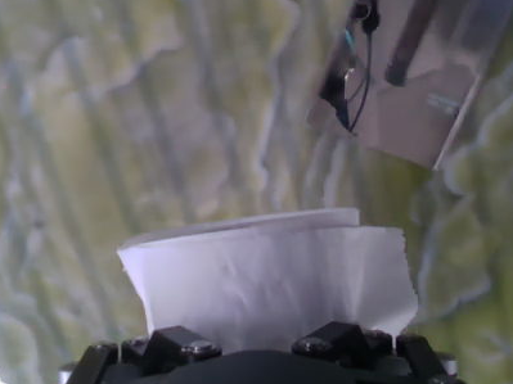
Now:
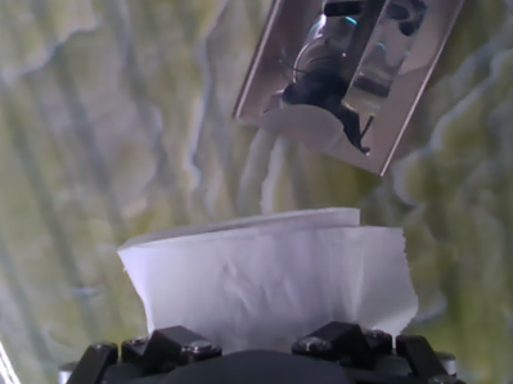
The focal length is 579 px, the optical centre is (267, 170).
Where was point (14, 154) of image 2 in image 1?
[99, 163]
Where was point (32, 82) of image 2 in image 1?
[118, 97]
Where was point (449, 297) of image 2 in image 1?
[493, 278]
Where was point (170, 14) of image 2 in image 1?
[245, 32]
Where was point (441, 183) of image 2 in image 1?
[487, 175]
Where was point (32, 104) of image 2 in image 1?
[117, 117]
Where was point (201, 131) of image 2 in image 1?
[271, 136]
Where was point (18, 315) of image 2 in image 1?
[99, 312]
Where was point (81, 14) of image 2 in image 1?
[165, 35]
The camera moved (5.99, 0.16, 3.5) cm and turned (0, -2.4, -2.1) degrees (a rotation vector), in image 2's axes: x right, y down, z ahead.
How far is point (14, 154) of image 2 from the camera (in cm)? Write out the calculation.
Match in image 1: (99, 163)
Lens distortion: small
Corrected for the turn = (99, 163) rotated by (0, 2.4, 2.1) degrees = (125, 157)
Shift in x = 125 - 14 = 111 px
Pixels from centre = 125 - 267 = -142 px
Depth = (focal length * move right - pixels from centre * move ahead) / shift = (579 * 5.99 - (-142) * 3.5) / 111 = (3468.21 - (-497)) / 111 = 3965.21 / 111 = 35.7 cm
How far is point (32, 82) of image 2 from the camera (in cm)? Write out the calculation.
Match in image 1: (118, 97)
Lens distortion: small
Corrected for the turn = (118, 97) rotated by (0, 2.4, 2.1) degrees = (146, 93)
Shift in x = 146 - 32 = 114 px
Pixels from centre = 146 - 267 = -121 px
Depth = (focal length * move right - pixels from centre * move ahead) / shift = (579 * 5.99 - (-121) * 3.5) / 114 = (3468.21 - (-423.5)) / 114 = 3891.71 / 114 = 34.1 cm
